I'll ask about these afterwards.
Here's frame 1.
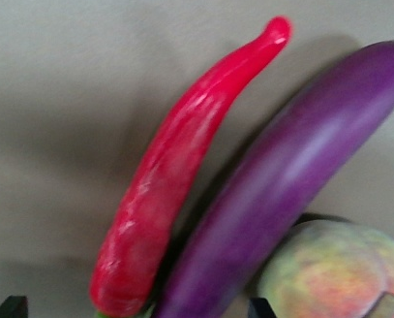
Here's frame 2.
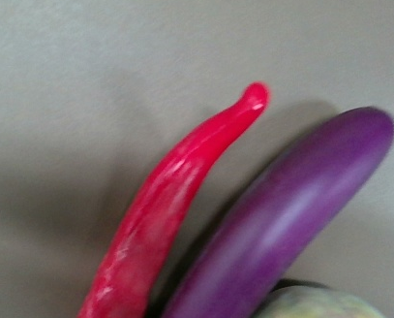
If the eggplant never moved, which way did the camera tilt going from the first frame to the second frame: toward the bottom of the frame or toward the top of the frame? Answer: toward the top of the frame
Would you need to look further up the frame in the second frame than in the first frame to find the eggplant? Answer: no
